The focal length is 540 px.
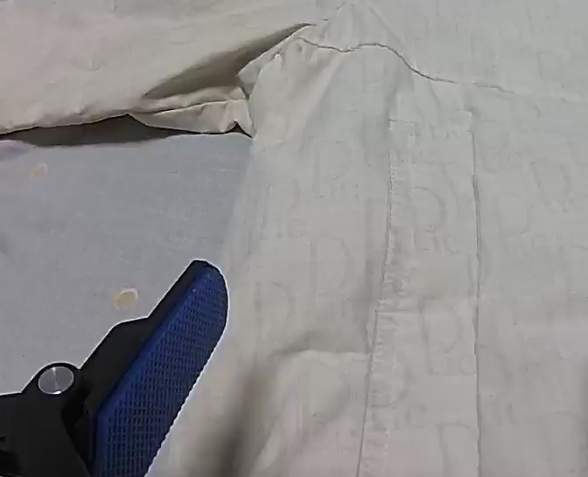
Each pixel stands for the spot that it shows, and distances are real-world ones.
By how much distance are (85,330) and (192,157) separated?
111 mm

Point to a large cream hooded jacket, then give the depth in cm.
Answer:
(534, 89), 24.8 cm

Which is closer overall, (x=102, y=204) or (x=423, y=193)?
(x=423, y=193)

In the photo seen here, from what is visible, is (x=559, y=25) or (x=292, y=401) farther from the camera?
(x=559, y=25)

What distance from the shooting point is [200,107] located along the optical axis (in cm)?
29.6

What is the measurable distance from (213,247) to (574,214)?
166 millimetres

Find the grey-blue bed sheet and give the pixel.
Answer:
(11, 245)

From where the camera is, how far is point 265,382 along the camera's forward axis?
174 mm

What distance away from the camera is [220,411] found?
6.73 inches

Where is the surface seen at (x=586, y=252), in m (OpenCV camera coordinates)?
(0.106, 0.009, 0.180)

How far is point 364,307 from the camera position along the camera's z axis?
18.3cm

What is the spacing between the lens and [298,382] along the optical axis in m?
0.173

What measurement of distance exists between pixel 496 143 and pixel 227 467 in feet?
0.562

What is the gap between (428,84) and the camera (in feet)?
0.838

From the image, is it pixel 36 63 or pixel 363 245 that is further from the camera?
pixel 36 63

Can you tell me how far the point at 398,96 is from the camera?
0.246 metres

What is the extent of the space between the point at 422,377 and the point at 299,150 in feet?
0.356

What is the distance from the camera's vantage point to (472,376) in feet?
0.538

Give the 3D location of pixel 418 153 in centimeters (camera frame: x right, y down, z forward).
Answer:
(5.2, -3.6, 22.2)
